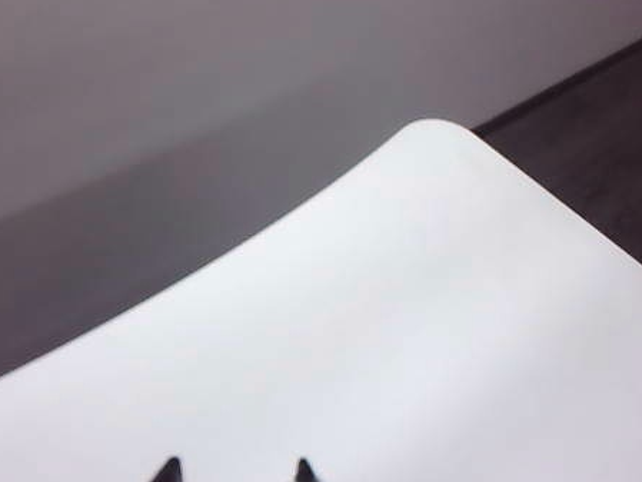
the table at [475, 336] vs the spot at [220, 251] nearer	table at [475, 336]
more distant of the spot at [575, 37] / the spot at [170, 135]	spot at [575, 37]
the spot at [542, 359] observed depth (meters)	0.513
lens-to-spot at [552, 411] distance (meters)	0.486
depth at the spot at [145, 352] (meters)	0.455
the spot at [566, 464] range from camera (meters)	0.461
